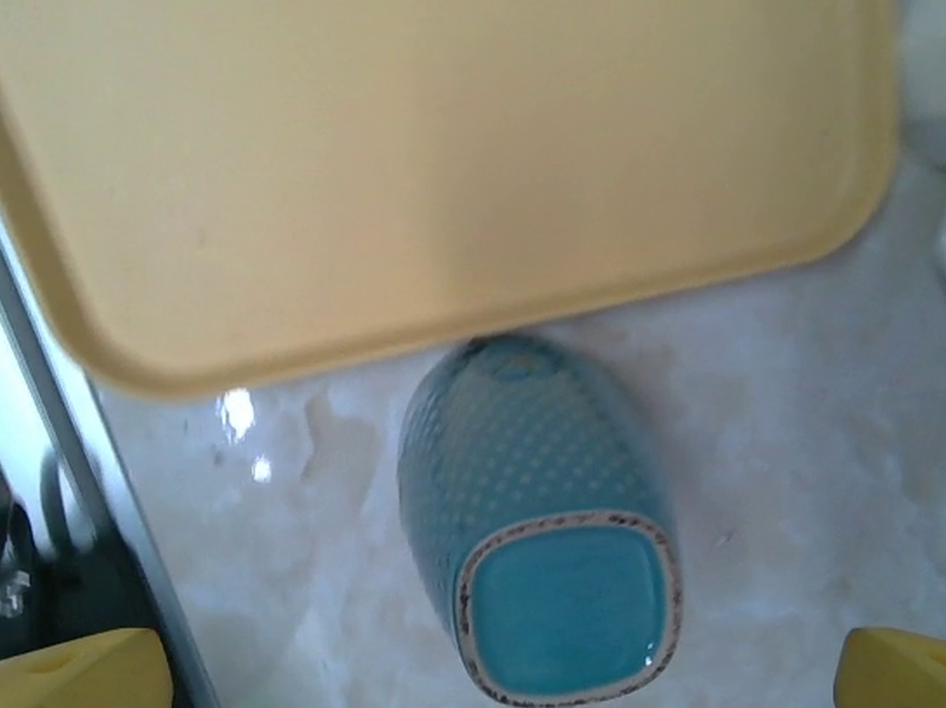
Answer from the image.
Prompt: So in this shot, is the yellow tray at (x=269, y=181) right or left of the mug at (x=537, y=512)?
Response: left

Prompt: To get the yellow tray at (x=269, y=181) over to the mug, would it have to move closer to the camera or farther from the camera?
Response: closer

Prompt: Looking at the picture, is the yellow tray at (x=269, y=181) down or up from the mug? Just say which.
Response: up

